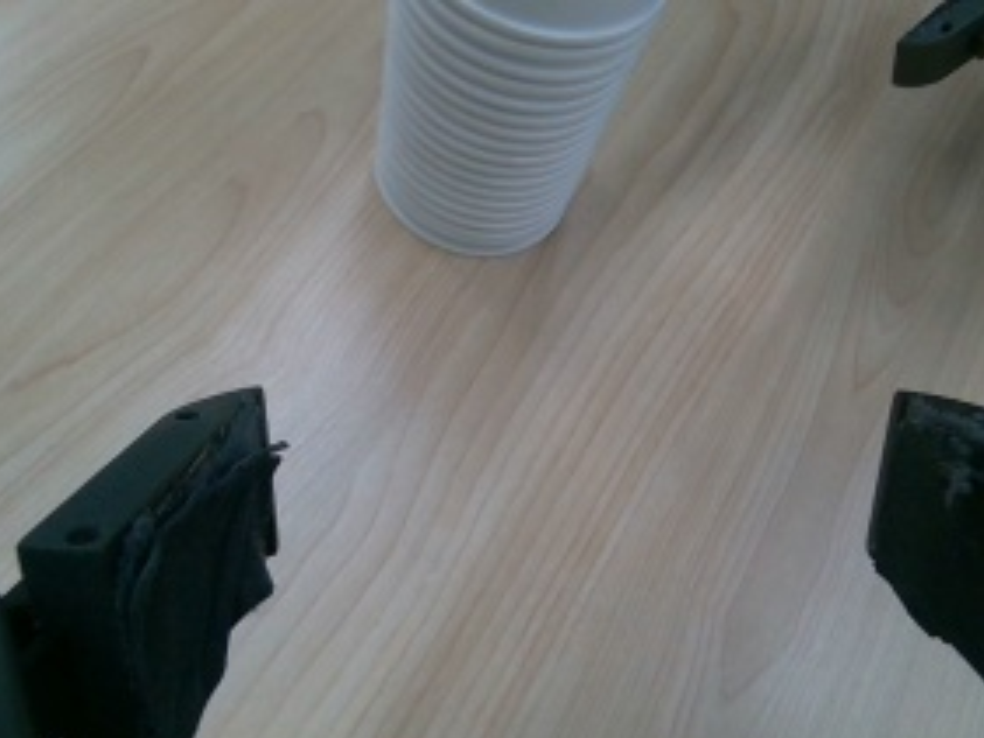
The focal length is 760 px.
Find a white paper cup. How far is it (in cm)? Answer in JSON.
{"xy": [506, 68], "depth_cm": 19.4}
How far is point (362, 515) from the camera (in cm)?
22.5
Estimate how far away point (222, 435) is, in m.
0.09
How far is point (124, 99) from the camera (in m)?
0.26
